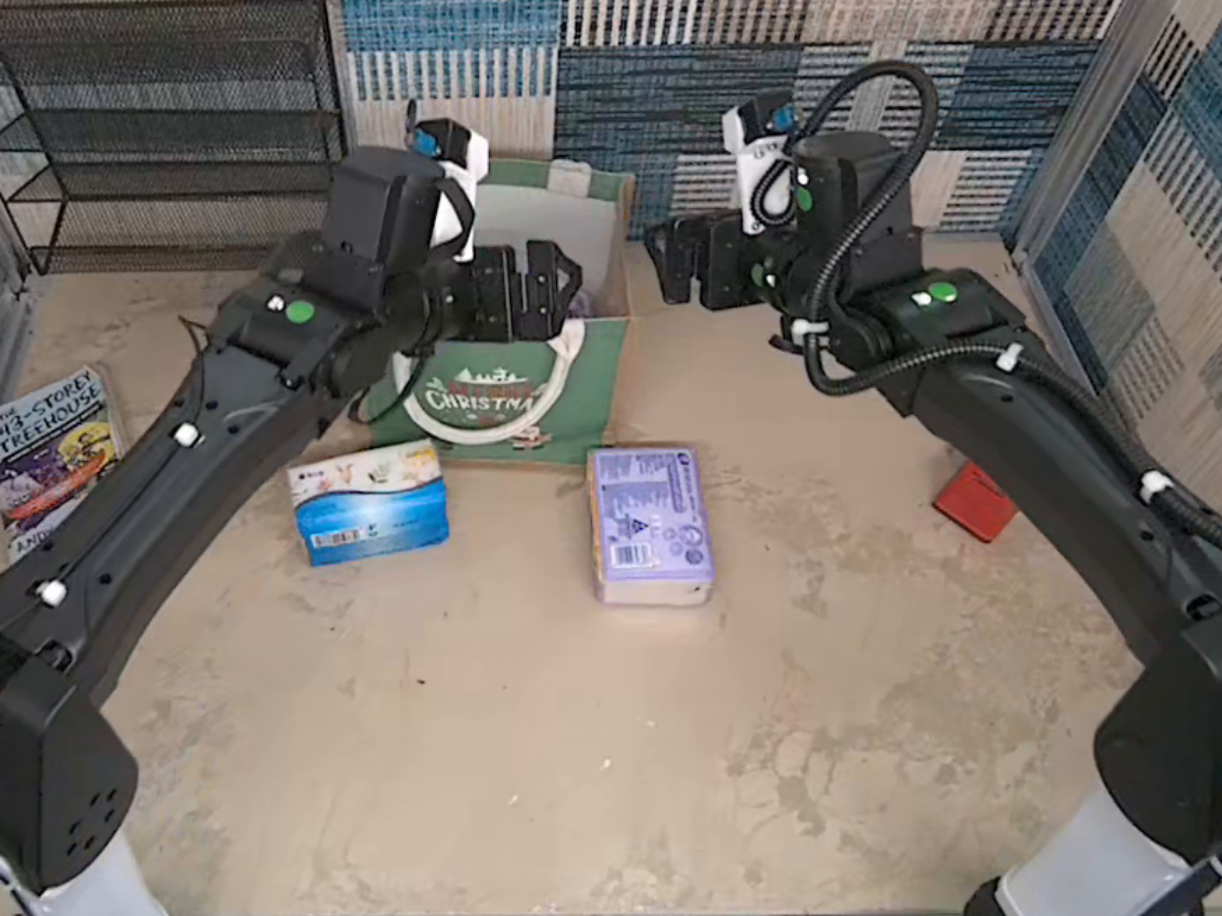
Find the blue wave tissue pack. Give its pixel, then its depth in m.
(377, 501), 0.922 m
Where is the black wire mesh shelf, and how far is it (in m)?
(105, 98), 1.110 m
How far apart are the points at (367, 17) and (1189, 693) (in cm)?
86.4
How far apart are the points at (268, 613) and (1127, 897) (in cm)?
66.1
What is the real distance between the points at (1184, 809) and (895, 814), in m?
0.404
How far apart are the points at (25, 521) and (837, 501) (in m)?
0.770
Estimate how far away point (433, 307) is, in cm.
66.3
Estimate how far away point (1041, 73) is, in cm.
109.9
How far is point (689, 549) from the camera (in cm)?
91.9
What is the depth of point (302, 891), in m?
0.807
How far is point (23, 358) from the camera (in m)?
1.167
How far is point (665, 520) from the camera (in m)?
0.935
